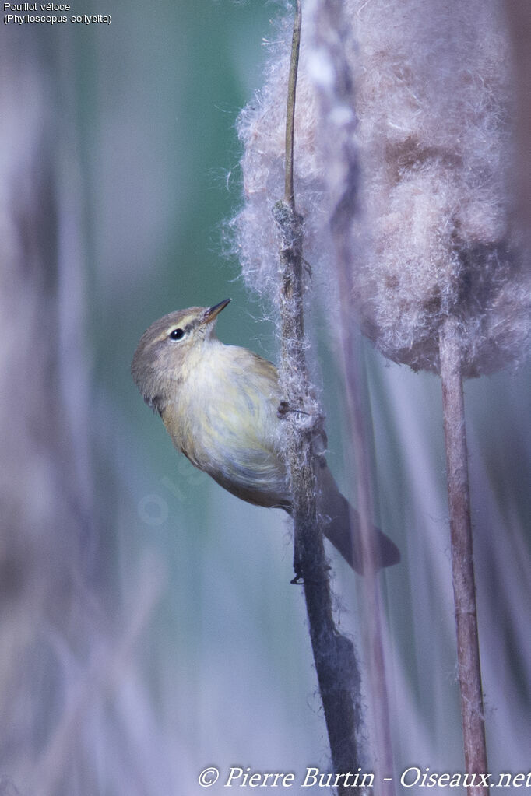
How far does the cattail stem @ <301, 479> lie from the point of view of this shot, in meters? Its depth is about 0.234 meters.
